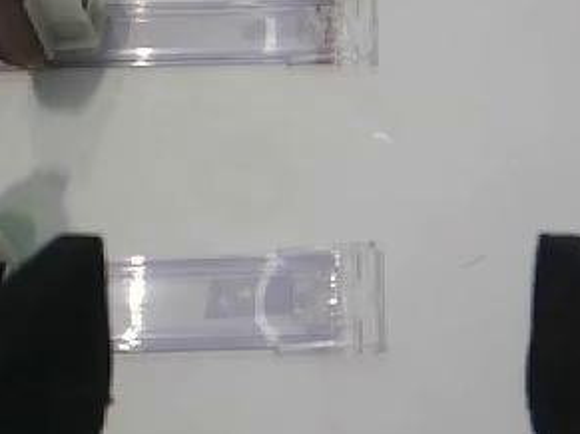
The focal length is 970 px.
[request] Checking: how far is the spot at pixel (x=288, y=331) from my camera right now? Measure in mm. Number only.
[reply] 348
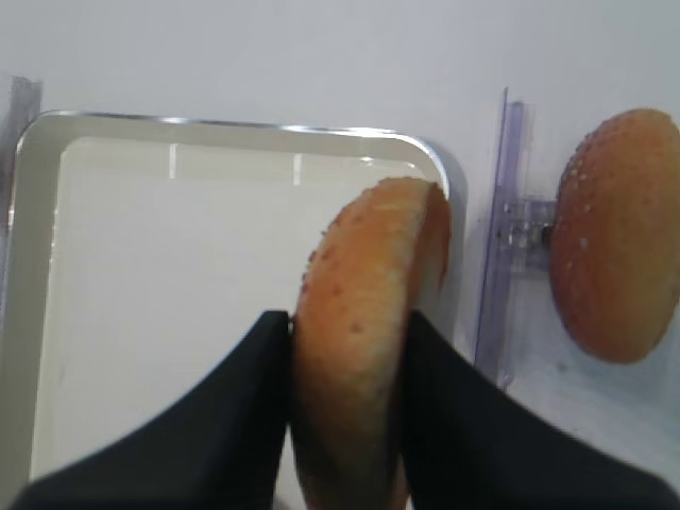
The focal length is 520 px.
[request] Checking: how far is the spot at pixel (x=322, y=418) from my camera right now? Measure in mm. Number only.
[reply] 93
